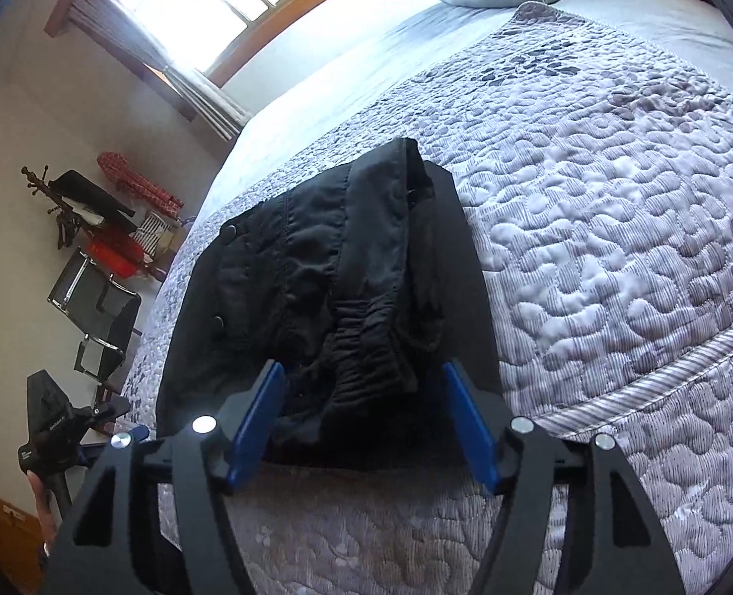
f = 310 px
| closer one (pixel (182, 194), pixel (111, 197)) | pixel (111, 197) |
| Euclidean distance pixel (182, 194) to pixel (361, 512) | 113.6 inches |
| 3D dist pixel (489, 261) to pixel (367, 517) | 7.6 inches |
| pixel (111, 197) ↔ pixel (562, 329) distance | 93.9 inches |
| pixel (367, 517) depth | 6.5 inches |
